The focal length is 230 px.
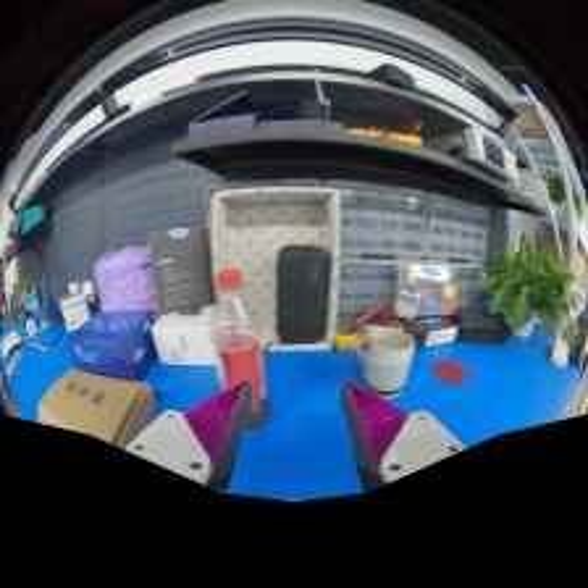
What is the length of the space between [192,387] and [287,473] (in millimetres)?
249

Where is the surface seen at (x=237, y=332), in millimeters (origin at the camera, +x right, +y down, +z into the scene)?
(-67, 45, 256)

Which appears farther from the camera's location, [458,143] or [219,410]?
[458,143]

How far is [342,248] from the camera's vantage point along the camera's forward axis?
53.4cm

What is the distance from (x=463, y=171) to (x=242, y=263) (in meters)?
0.559

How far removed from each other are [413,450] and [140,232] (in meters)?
0.868

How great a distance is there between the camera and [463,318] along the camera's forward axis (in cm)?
47.3

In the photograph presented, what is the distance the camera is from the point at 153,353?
0.455 meters

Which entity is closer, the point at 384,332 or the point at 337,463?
the point at 337,463

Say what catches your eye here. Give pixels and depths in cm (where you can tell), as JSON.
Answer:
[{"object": "shelf", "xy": [329, 143], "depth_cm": 34.2}, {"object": "blue counter", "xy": [303, 434], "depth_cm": 29.0}, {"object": "clear plastic bottle", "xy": [240, 355]}, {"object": "small metal cup", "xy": [389, 360], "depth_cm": 32.2}]

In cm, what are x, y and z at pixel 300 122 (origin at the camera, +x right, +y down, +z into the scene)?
(1.1, -36.8, 39.3)

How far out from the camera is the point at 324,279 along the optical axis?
462 millimetres

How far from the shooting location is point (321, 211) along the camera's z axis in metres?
0.489

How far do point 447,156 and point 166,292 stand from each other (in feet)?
2.251

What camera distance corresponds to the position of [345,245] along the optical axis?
20.95 inches

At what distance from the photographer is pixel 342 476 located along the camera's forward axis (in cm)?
21.3

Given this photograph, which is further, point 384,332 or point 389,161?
point 389,161

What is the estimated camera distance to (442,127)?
0.463 meters
